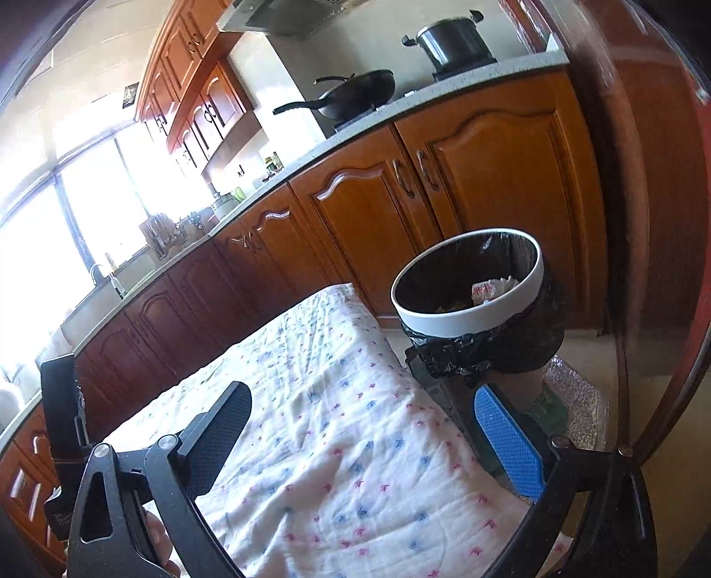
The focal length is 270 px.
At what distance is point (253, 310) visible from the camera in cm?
174.2

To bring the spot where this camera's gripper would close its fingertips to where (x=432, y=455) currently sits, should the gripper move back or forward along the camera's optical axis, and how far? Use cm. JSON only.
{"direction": "forward", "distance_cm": 4.8}

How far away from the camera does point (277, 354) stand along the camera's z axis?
0.425 metres

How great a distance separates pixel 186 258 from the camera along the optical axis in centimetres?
141.9

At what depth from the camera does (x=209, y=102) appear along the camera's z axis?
3.687 ft

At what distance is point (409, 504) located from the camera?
5.95 inches

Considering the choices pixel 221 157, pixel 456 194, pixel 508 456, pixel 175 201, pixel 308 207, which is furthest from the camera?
pixel 175 201

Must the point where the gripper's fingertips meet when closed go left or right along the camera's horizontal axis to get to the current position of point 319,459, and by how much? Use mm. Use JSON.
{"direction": "left", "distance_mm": 37}

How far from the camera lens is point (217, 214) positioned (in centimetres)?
164.5

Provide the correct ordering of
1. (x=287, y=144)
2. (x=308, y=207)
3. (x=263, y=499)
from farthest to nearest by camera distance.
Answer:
1. (x=287, y=144)
2. (x=308, y=207)
3. (x=263, y=499)

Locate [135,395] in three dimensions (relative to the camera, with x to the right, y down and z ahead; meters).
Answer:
(-1.346, 0.545, 1.151)

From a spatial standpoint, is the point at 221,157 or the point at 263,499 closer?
the point at 263,499

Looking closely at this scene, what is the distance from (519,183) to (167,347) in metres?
1.809

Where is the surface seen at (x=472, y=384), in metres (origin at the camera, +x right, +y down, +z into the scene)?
(0.124, 0.089, 0.278)

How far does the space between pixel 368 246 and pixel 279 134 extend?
2.666 ft

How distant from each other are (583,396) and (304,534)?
465 mm

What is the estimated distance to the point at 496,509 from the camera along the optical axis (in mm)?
123

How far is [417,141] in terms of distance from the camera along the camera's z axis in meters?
0.577

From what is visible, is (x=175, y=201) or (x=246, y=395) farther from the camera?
(x=175, y=201)

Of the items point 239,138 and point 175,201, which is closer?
point 239,138

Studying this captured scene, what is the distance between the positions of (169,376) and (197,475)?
5.649ft

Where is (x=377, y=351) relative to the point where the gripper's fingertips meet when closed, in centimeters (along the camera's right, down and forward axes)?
(1.8, 1.8, 19.1)

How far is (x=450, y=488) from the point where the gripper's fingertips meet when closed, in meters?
0.109

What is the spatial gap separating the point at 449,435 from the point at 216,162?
7.142 ft

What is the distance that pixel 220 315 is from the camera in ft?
5.173

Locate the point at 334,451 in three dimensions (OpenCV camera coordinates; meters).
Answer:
(-0.023, 0.129, 0.216)

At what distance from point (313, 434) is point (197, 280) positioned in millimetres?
1579
